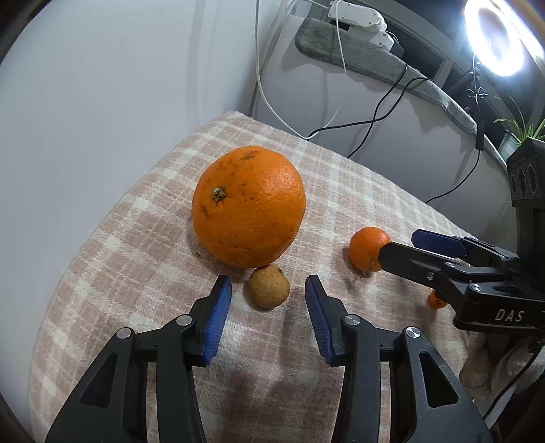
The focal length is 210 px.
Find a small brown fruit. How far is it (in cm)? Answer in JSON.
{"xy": [269, 286], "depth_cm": 11.1}
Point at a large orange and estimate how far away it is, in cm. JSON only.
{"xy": [248, 208], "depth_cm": 9.8}
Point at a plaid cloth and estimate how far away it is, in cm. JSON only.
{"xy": [357, 191], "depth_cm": 23.2}
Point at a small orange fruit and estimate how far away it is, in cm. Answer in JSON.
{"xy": [436, 301], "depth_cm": 14.8}
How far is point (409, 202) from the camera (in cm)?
26.3
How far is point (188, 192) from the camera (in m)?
0.162
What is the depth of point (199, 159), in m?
0.190
